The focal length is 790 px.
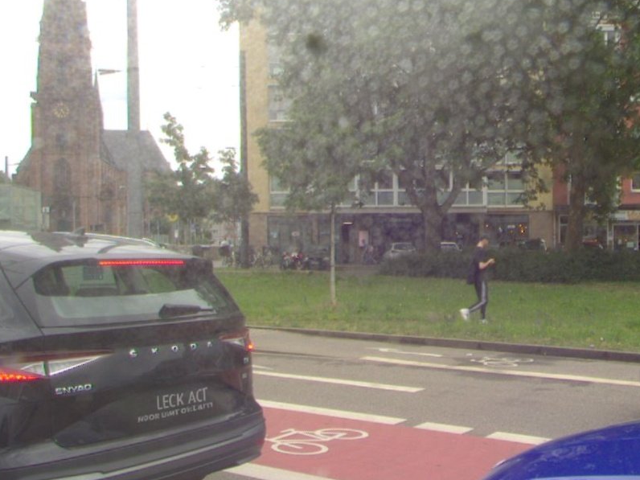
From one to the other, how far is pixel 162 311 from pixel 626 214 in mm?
49625

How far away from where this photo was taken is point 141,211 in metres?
23.8

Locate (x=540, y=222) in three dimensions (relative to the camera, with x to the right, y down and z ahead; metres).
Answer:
(14.36, -1.10, 50.06)

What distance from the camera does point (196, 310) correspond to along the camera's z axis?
422cm

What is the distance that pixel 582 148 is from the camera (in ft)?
98.6

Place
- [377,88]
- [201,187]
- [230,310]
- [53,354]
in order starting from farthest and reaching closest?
1. [377,88]
2. [201,187]
3. [230,310]
4. [53,354]

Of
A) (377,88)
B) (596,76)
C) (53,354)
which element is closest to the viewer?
(53,354)

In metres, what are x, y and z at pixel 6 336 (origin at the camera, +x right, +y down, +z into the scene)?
(-1.38, 0.41, 3.69)

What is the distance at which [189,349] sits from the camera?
4.10 meters

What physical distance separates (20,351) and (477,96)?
83.0 ft

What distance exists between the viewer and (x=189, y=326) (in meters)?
4.05

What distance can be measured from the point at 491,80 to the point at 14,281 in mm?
25820

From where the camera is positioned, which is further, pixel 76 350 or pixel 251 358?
pixel 251 358

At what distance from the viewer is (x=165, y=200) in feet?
94.4

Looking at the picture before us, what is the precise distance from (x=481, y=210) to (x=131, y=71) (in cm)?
2983

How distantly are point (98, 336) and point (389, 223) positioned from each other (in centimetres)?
4867

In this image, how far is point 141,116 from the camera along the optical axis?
23.9 m

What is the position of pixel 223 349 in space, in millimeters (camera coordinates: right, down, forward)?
(-506, 567, 4330)

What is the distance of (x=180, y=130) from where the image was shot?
29.4 meters

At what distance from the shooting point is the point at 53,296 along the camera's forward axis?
3.80m

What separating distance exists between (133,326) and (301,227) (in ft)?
157

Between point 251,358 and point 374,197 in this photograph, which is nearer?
point 251,358

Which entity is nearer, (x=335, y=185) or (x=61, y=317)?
(x=61, y=317)
